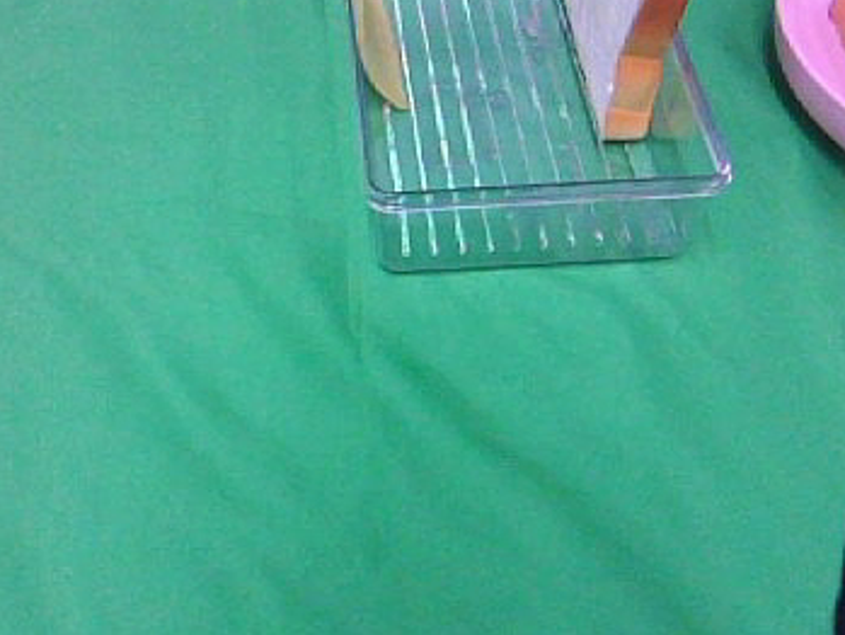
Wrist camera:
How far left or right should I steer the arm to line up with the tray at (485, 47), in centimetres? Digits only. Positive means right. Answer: 6.4
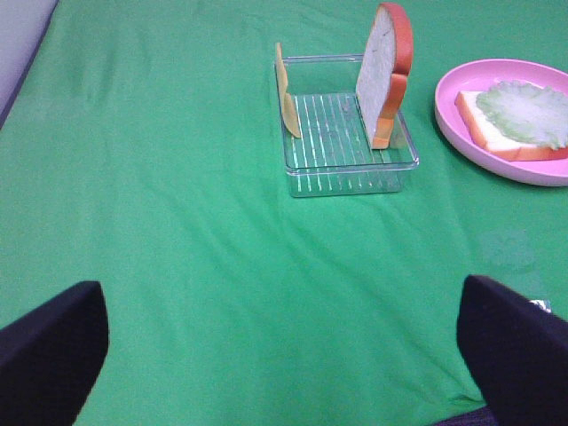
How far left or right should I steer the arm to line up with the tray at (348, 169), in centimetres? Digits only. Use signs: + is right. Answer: 7.0
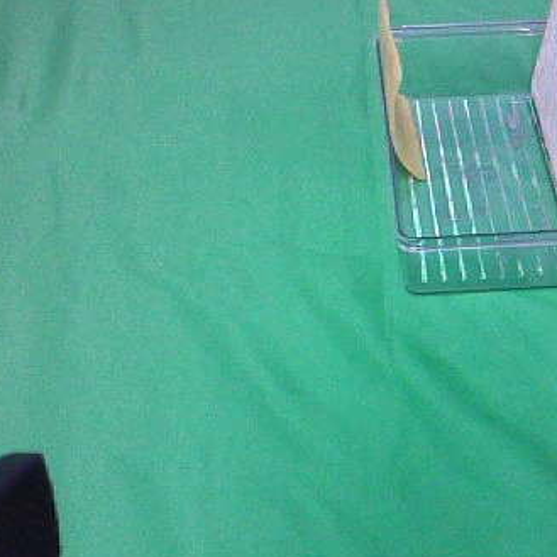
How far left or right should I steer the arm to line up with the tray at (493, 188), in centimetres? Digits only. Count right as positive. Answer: 6.9
